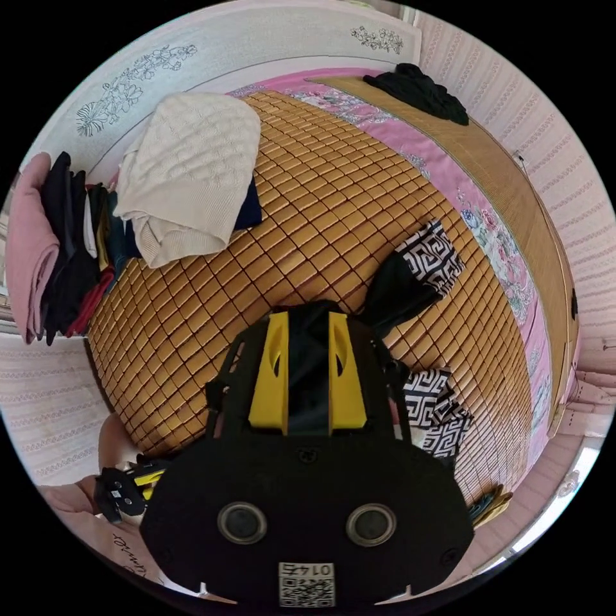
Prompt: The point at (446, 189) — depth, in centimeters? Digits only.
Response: 24.5

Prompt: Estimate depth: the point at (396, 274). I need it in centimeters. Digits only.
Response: 22.1

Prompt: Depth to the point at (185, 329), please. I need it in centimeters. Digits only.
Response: 21.2

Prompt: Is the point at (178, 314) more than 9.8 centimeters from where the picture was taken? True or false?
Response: True.

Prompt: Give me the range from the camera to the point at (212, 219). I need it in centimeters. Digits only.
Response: 17.5

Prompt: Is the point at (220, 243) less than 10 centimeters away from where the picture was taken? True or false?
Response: False.

